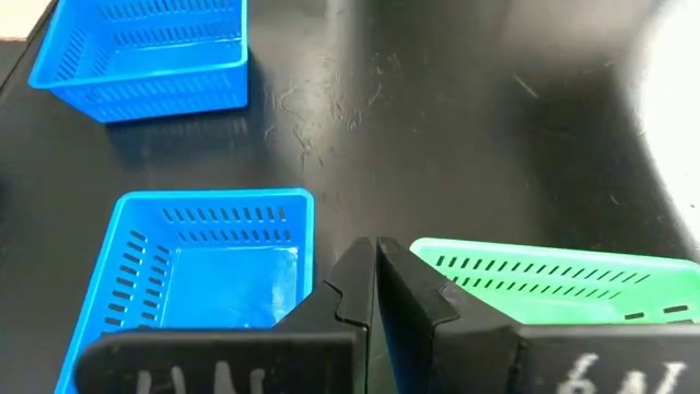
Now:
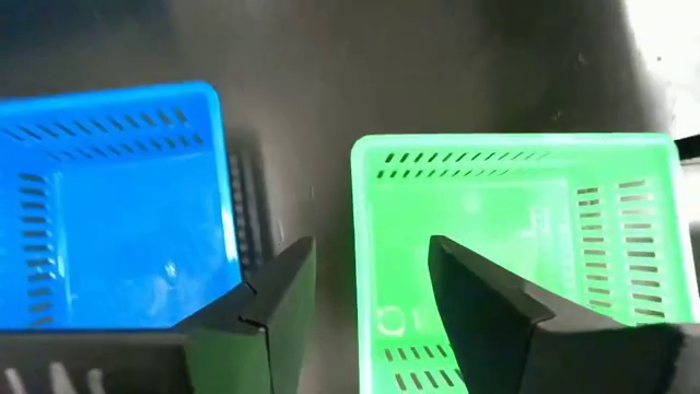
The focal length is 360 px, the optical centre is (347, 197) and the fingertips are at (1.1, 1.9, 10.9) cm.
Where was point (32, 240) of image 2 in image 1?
[149, 296]
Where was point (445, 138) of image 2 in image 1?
[488, 246]
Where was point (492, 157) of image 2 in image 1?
[531, 268]
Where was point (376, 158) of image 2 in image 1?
[429, 259]
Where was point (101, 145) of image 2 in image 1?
[218, 230]
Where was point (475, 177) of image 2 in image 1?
[518, 292]
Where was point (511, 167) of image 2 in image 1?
[551, 283]
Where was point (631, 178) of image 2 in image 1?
[674, 303]
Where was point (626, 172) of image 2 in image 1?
[666, 296]
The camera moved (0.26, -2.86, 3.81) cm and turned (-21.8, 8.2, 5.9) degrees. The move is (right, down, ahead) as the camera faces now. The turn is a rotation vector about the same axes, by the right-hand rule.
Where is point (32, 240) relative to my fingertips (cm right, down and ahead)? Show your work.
In image 1: (149, 296)
Lens distortion: small
Corrected for the turn = (149, 296) rotated by (21.8, -8.2, -5.9) degrees = (91, 183)
Shift in x = 91 - 32 = 59 px
Pixels from centre = 91 - 347 = -256 px
Depth = (focal length * move right - pixels from centre * move ahead) / shift = (360 * 0.26 - (-256) * 3.81) / 59 = (93.6 - (-975.36)) / 59 = 1068.96 / 59 = 18.1 cm
Right of the camera ~ -16.1 cm
Down from the camera ~ 2.2 cm
Offset = (right, down, depth) - fingertips = (-16.1, 2.2, 18.1) - (1.1, 1.9, 10.9) = (-17.2, 0.3, 7.2) cm
Would the fingertips close on that exact spot? no
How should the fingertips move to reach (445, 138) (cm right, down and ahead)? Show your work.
In image 1: (488, 246)
Lens distortion: small
Corrected for the turn = (488, 246) rotated by (21.8, -8.2, -5.9) degrees = (431, 96)
Shift in y = 96 - 138 = -42 px
Pixels from centre = 96 - 197 = -101 px
Depth = (focal length * move down - pixels from centre * move ahead) / shift = (360 * (-2.86) - (-101) * 3.81) / (-42) = (-1029.6 - (-384.81)) / (-42) = -644.79 / (-42) = 15.4 cm
Right of the camera = (x - centre x) * depth / focal length = (445 - 347) * 15.4 / 360 = 4.2 cm
Down from the camera = (y - centre y) * depth / focal length = (138 - 197) * 15.4 / 360 = -2.5 cm
Offset = (right, down, depth) - fingertips = (4.2, -2.5, 15.4) - (1.1, 1.9, 10.9) = (3.1, -4.4, 4.5) cm
Would the fingertips close on that exact spot? no
